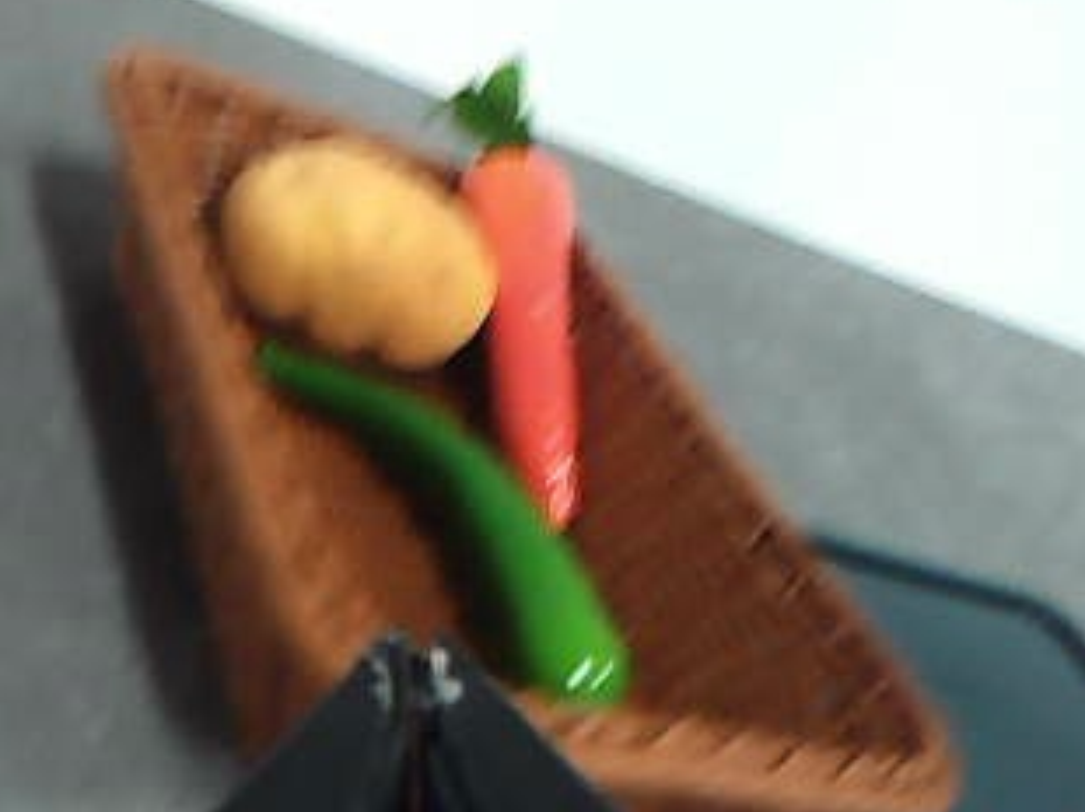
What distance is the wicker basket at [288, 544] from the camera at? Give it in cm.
32.3 centimetres
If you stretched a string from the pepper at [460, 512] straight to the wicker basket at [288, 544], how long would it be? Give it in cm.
12.4 centimetres
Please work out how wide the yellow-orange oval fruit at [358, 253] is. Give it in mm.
92 millimetres
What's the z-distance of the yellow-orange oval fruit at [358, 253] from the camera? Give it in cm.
49.1 centimetres
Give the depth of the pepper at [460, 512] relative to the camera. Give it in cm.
44.1 centimetres
